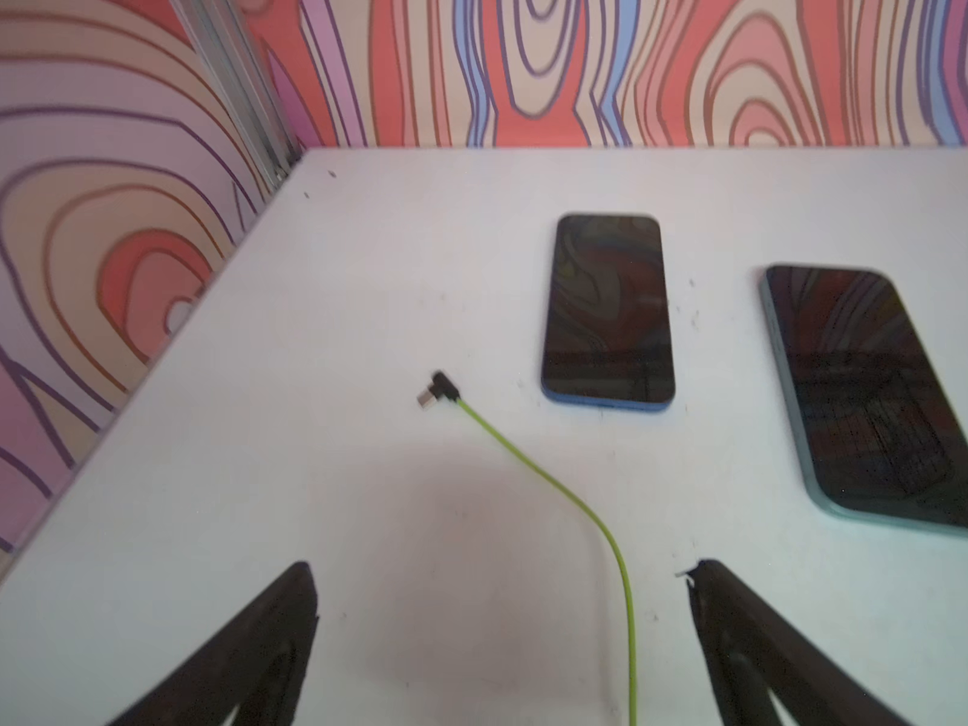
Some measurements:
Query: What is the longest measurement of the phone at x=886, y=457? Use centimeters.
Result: 14.1 cm
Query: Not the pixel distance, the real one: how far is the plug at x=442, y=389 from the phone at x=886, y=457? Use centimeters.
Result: 20.9 cm
